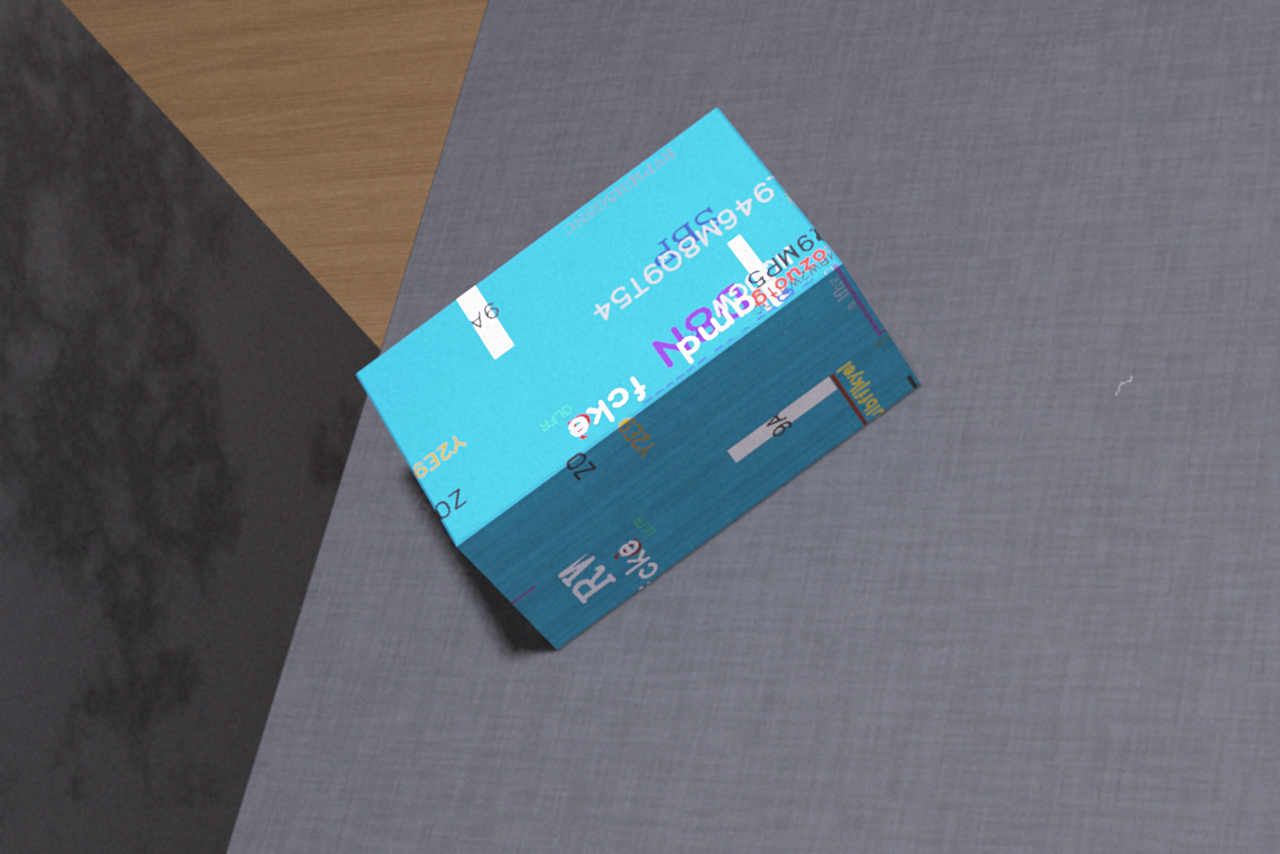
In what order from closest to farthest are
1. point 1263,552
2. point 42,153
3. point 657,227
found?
1. point 1263,552
2. point 657,227
3. point 42,153

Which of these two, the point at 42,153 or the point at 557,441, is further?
the point at 42,153

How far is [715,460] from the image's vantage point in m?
0.81

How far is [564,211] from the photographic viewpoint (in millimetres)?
930

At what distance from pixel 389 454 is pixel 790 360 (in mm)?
167

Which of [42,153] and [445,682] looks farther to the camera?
[42,153]

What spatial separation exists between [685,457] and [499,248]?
157mm

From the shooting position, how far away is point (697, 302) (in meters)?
0.80

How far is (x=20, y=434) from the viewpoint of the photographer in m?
1.19

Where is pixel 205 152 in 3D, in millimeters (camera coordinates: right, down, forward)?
(-355, -225, 2296)

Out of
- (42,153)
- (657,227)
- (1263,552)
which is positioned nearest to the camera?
(1263,552)

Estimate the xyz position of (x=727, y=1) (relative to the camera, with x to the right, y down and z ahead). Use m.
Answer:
(0.030, -0.144, 0.948)

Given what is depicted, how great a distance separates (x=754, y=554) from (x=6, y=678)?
1.544 feet

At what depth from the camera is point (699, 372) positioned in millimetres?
785

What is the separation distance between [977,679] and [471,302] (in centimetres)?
18.8

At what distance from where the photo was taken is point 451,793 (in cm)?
82.7

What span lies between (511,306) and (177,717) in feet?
1.71

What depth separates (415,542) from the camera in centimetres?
88.3

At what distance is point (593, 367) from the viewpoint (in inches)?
31.46

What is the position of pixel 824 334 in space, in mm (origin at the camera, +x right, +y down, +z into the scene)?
(52, -26, 798)

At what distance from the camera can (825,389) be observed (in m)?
0.81

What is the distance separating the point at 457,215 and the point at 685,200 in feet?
0.50
